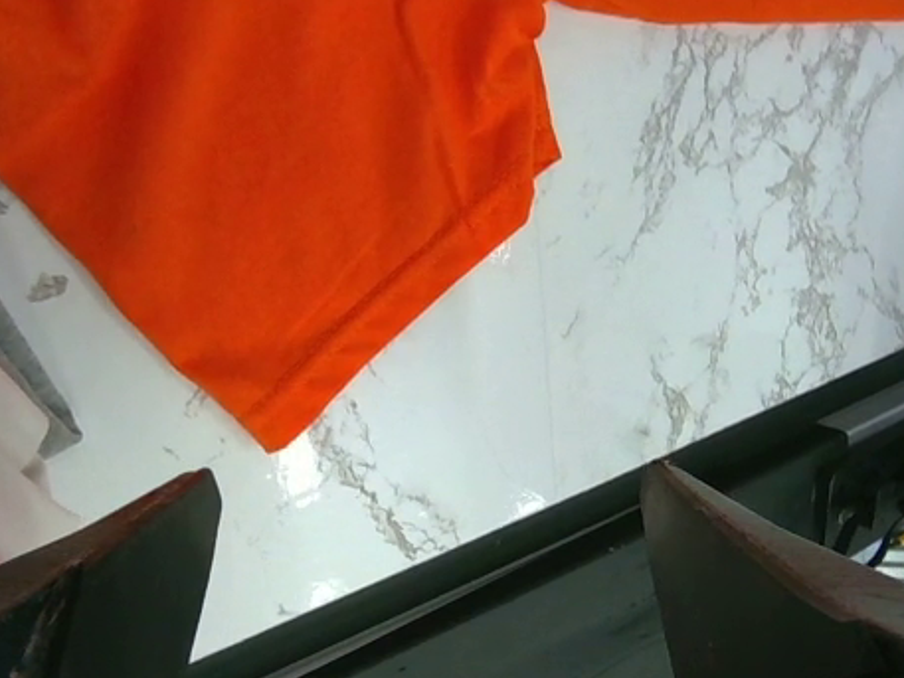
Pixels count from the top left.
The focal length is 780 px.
Left or right of the gripper: the orange cloth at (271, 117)? Reply in plain English.
Looks like left.

How much further along its pointing direction must the tool tip go to reach the level of the orange cloth? Reply in plain English.
Looks like 12.6 centimetres.

